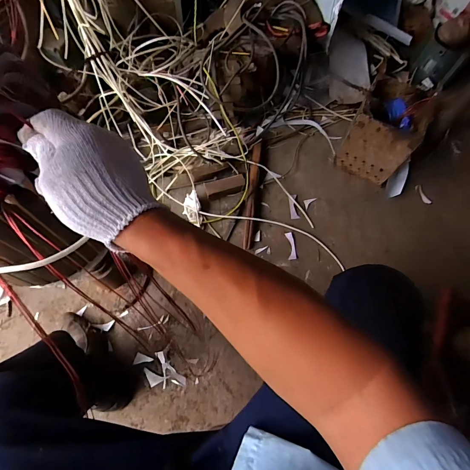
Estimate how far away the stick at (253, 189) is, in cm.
102.2
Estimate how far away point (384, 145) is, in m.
0.952
